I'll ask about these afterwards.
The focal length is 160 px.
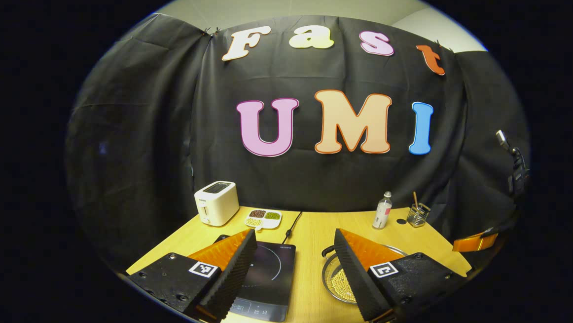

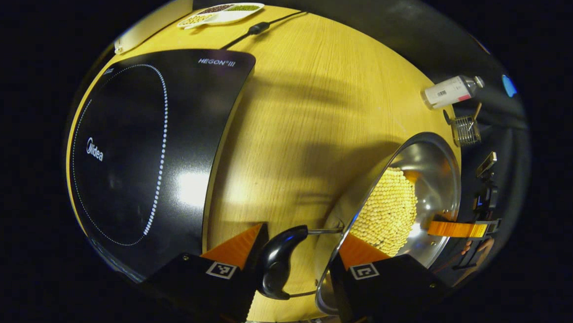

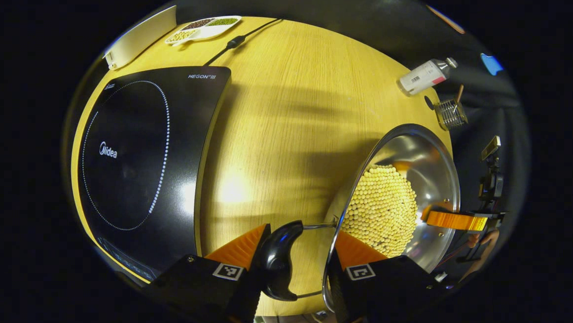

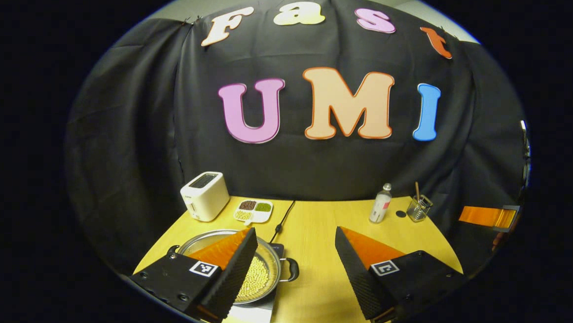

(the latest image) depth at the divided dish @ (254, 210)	0.635 m
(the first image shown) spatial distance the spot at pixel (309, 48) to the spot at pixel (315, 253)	0.972 m
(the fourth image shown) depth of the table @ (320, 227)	0.534 m
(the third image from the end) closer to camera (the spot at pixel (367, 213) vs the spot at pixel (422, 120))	the spot at pixel (367, 213)
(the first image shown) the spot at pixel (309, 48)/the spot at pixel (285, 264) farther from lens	the spot at pixel (309, 48)
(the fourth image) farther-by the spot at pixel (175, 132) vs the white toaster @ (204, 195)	0.149 m
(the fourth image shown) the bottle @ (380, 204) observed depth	0.472 m
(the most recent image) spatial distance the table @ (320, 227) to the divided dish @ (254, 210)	0.288 m
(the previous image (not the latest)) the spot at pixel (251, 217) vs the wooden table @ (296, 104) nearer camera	the spot at pixel (251, 217)
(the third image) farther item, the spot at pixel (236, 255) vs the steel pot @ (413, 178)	the steel pot @ (413, 178)
